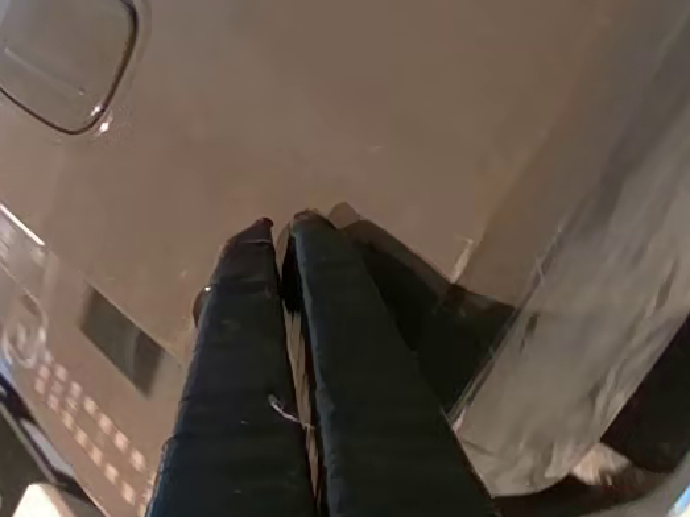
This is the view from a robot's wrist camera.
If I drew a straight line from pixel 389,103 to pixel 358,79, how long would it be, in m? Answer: About 0.01 m.
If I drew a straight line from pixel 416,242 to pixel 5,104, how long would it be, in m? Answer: About 0.14 m.
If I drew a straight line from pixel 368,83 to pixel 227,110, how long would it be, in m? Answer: About 0.04 m.
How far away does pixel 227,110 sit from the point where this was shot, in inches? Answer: About 7 in.
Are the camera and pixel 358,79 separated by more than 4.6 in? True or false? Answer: True.
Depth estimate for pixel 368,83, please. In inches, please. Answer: About 7 in.
